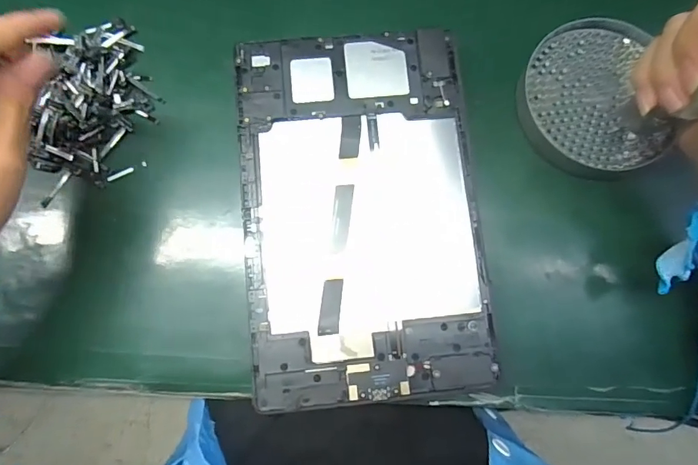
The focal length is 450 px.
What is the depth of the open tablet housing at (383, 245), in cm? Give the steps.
Endpoints: (371, 35), (371, 403)
True span ≈ 23.9 cm
Apparent span = 403 - 35 = 368 px
Distance = focal length × true span / apparent span = 450 × 23.9 / 368 = 29.2 cm
